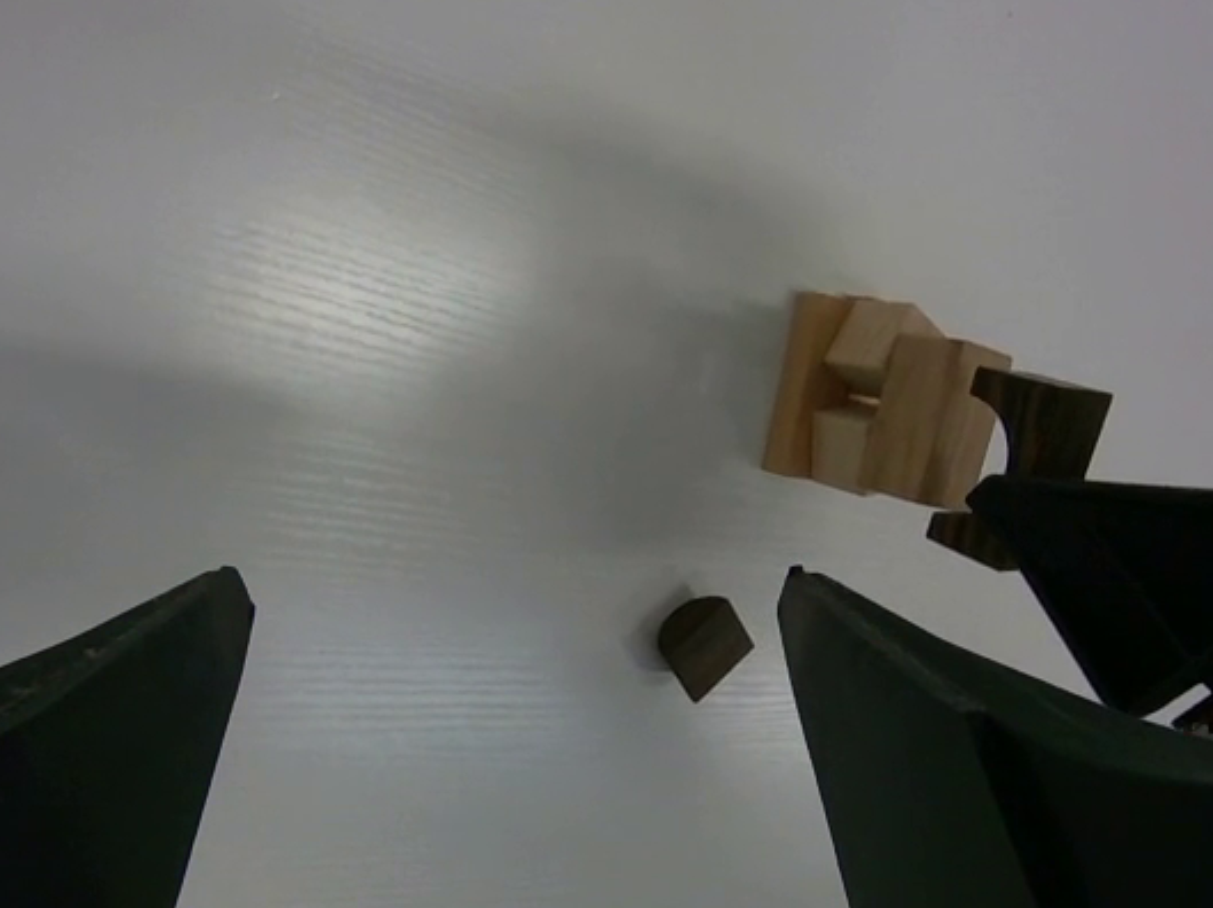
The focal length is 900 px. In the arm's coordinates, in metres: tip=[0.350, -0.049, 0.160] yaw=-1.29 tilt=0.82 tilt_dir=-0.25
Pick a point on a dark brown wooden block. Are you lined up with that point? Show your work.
Dark brown wooden block: at (707, 640)
Spot straight below the gripper: (295, 457)
Offset right in the picture: about 0.155 m
Offset up in the picture: about -0.086 m
Picture right, in the arm's axes = (cos(yaw), sin(yaw)) = (cos(-1.29), sin(-1.29)) = (0.277, -0.961)
Picture up, in the arm's axes = (-sin(yaw), cos(yaw)) = (0.961, 0.277)
Move = offset right * picture right + offset up * picture up = 0.155 * (0.277, -0.961) + (-0.086) * (0.961, 0.277) = (-0.040, -0.173) m
Goal = tip + move = (0.350, -0.049) + (-0.040, -0.173) = (0.310, -0.222) m
Distance to move = sqrt((-0.040)^2 + (-0.173)^2) = 0.178 m
Lined up (within 0.02 m)? 0.178 >= 0.02, so no
